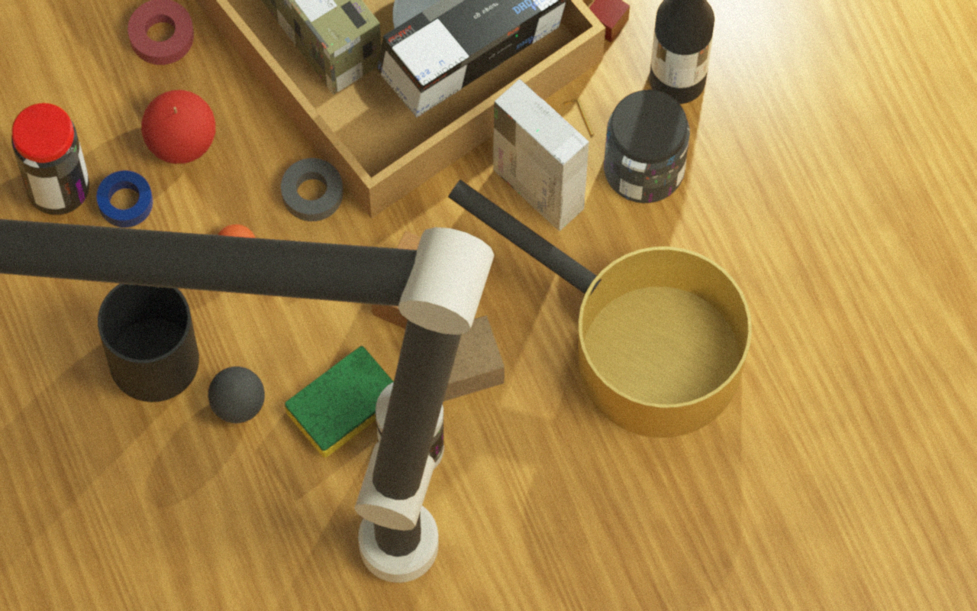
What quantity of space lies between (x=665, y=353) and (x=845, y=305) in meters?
0.19

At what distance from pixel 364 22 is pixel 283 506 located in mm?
501

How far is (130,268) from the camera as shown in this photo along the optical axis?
276.2 centimetres

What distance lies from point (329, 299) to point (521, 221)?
0.79 m

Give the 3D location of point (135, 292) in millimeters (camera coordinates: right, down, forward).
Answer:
(-349, -13, 3354)

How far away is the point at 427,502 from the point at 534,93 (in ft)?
1.37

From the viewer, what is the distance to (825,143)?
3506 millimetres

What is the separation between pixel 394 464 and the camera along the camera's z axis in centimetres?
304.3

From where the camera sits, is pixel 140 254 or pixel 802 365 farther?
pixel 802 365

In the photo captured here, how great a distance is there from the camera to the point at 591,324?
11.241ft

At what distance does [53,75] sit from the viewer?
3.53 m

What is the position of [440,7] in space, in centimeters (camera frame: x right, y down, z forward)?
(-4.9, -30.0, 341.5)

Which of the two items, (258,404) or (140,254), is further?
(258,404)

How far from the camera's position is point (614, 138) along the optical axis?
11.119ft

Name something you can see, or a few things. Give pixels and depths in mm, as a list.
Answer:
- pot [646, 328]: 3425 mm

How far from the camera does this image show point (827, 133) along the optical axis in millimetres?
3511

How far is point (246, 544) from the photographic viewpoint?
3.34 metres
